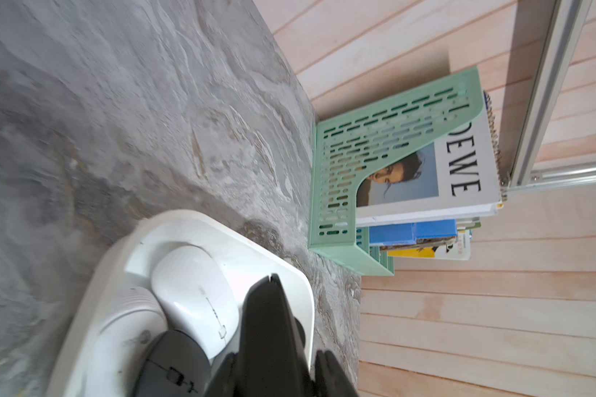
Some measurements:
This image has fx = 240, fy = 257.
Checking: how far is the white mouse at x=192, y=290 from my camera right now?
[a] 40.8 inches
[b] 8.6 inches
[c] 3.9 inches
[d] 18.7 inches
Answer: b
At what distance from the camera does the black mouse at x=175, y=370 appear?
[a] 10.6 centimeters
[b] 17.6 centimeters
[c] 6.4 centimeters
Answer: b
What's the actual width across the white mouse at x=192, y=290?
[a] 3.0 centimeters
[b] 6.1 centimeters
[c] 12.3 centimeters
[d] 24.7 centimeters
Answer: b
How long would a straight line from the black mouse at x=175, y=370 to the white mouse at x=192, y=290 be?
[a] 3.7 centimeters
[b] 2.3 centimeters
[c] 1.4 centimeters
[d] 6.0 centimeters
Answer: d
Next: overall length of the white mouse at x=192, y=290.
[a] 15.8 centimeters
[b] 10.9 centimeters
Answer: b
